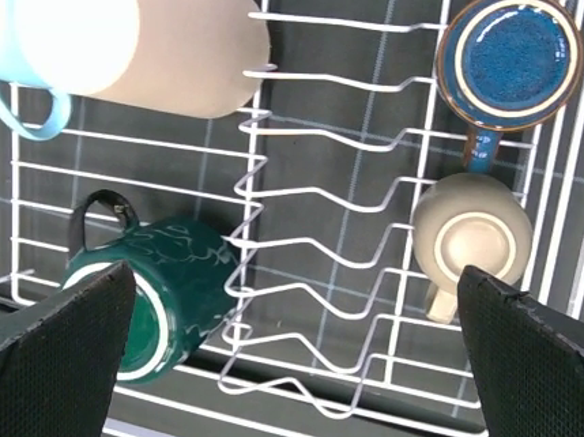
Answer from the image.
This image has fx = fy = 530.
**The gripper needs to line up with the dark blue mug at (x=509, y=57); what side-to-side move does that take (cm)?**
9.0 centimeters to the right.

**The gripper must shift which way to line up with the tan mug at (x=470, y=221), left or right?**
Right.

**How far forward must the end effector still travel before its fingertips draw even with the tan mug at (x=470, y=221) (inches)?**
3.5 inches.

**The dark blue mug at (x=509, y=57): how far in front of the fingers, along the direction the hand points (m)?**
0.116 meters.

